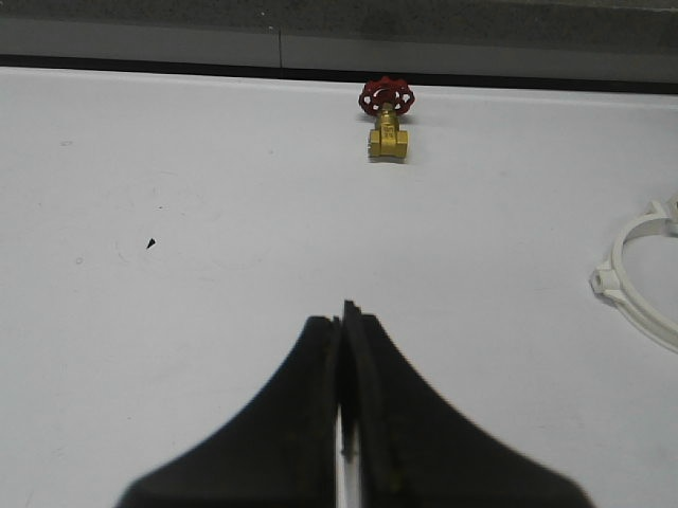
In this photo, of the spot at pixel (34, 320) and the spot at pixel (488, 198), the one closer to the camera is the spot at pixel (34, 320).
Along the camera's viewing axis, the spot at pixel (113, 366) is 13 inches out.
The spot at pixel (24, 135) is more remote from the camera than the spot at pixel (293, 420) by 16 inches.
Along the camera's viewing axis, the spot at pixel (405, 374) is 4 inches out.
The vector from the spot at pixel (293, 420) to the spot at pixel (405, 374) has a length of 1 inch.
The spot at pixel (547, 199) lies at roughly 17 inches from the camera.
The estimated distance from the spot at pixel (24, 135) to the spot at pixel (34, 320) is 8 inches.
